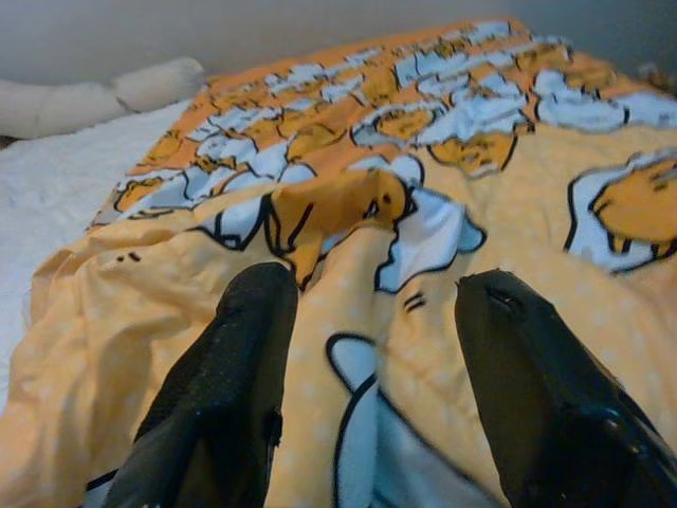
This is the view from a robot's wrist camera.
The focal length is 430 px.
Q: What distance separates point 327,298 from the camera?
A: Around 31.8 cm.
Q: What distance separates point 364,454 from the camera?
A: Around 27.1 cm.
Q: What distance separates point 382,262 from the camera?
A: Around 38.4 cm.
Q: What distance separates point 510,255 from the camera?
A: Around 37.4 cm.
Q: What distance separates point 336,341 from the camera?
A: Around 29.1 cm.
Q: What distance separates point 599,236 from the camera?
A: Around 38.1 cm.
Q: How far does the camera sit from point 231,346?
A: Around 6.9 cm.
